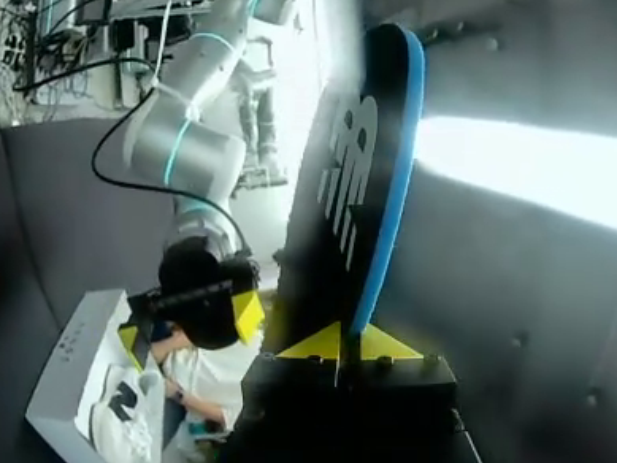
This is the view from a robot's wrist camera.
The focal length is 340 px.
<question>distance camera the spot at x=549, y=233
I need it in m.</question>
<answer>2.09</answer>
<question>What's the distance between the spot at x=141, y=317 and the spot at x=119, y=2? I need it in m.</question>
<answer>2.05</answer>
<question>Which lies at the greater depth: the spot at x=141, y=317 or the spot at x=532, y=21?</question>
<answer>spot at x=532, y=21</answer>
<question>depth check: the spot at x=552, y=102 vs the spot at x=159, y=229, which is farther</question>
<answer>spot at x=552, y=102</answer>
<question>Of the spot at x=576, y=297 and the spot at x=119, y=2, which one is farther from the camera?</question>
<answer>spot at x=576, y=297</answer>
<question>For the log: distance between the spot at x=532, y=21 and the spot at x=552, y=102? I need it in m.</question>
<answer>0.63</answer>
